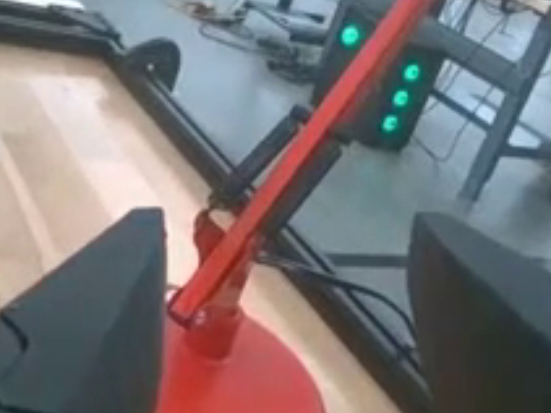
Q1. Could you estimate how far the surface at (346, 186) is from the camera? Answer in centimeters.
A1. Around 310.6cm.

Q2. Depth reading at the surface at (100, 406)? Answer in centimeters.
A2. 7.3cm or so.

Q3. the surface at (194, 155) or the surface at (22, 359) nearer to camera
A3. the surface at (22, 359)

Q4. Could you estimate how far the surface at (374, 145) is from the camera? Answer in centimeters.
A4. The camera is 361.5cm from the surface at (374, 145).

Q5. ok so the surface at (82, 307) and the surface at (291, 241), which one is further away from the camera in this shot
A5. The surface at (291, 241), it's more distant.

